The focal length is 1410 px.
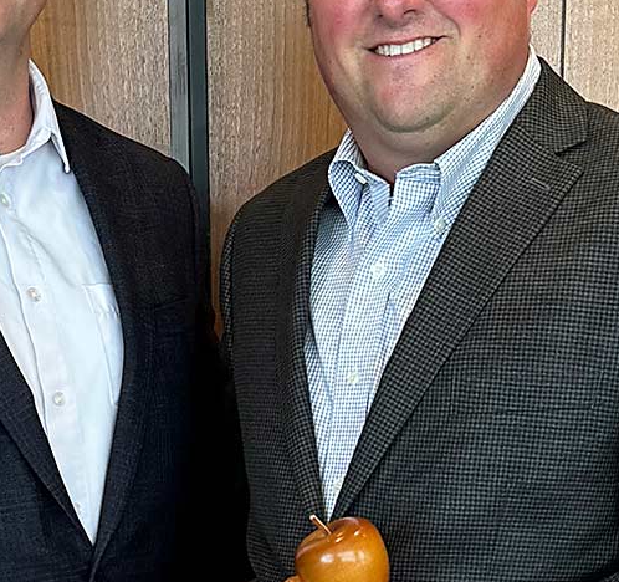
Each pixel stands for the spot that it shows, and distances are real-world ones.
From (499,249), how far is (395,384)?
0.55ft

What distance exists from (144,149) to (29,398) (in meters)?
0.47

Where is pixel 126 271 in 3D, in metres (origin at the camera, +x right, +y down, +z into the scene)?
(-0.22, -0.02, 1.64)

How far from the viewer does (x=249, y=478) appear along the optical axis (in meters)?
1.60

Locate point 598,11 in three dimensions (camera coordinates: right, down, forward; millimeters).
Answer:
(419, -406, 2078)

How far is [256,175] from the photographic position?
213cm

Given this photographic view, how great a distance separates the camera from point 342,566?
1266 mm

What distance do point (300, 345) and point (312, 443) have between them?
11 centimetres

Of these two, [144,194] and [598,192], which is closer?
[598,192]

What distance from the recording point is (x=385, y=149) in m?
1.52

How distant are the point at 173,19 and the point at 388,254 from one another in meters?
0.70

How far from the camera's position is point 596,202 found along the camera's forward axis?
4.58ft

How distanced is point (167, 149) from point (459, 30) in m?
0.73

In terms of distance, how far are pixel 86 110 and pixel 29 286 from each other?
1.89 ft

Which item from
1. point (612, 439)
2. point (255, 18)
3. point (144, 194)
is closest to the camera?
point (612, 439)

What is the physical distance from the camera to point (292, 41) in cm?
210

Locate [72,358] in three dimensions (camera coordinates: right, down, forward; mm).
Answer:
(-268, 77, 1580)

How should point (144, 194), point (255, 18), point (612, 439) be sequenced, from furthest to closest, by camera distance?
point (255, 18)
point (144, 194)
point (612, 439)

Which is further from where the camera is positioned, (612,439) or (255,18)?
(255,18)

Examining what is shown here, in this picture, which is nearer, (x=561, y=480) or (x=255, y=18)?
(x=561, y=480)

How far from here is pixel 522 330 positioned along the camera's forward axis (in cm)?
137

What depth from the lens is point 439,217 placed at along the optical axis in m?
1.49

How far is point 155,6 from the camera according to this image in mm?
2058
